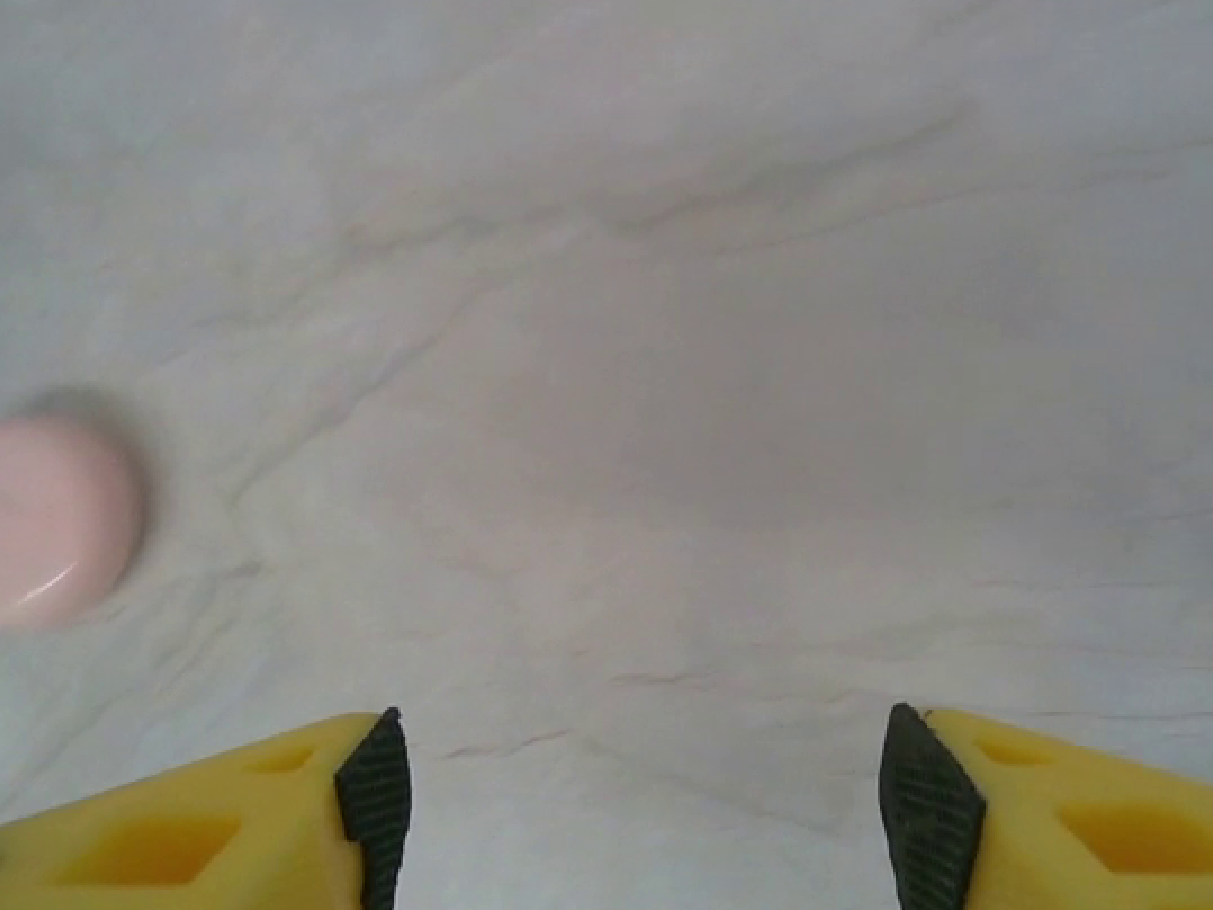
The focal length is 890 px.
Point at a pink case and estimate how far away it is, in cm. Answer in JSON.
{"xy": [28, 519], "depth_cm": 20.4}
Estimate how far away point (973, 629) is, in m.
0.190
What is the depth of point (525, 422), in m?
0.207
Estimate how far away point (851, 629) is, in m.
0.193
